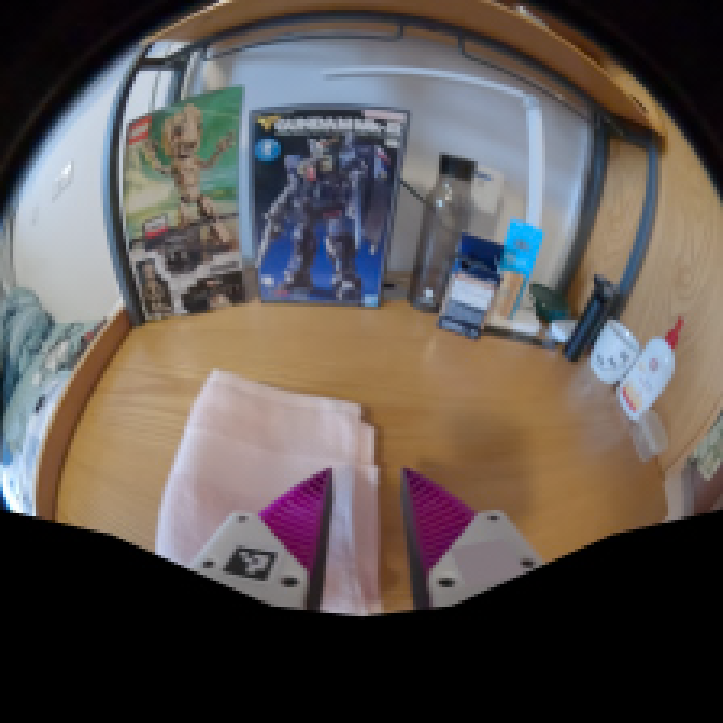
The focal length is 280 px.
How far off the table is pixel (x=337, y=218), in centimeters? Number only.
15
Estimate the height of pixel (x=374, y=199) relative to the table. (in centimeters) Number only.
18
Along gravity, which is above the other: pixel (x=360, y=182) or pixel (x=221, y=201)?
pixel (x=360, y=182)
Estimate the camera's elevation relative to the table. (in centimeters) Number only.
25
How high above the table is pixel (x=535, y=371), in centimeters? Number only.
0
